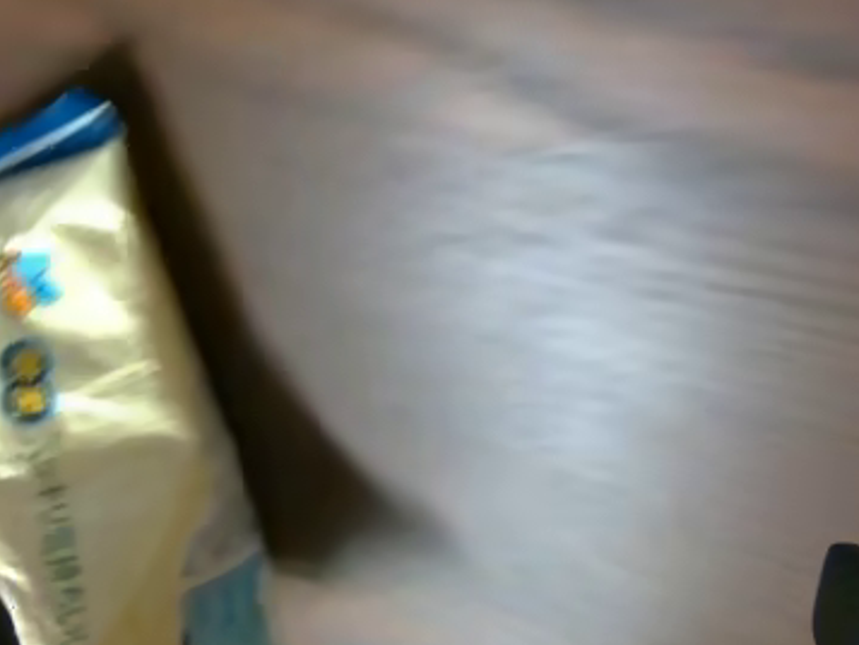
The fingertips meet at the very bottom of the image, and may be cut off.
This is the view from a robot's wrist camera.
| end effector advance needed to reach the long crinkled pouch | 0.085m |
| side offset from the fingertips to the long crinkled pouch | 0.074m left |
